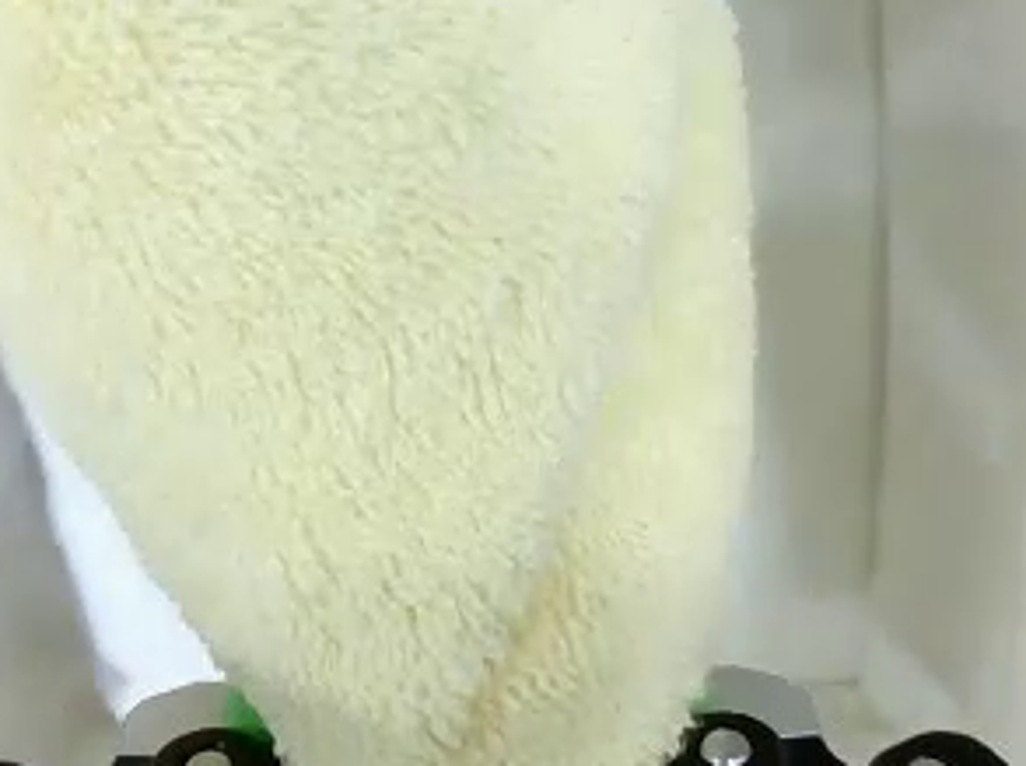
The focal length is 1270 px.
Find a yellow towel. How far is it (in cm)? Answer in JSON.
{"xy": [313, 208], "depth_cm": 9.3}
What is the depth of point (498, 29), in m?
0.09
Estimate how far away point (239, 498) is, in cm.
9.7
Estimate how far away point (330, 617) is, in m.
0.10
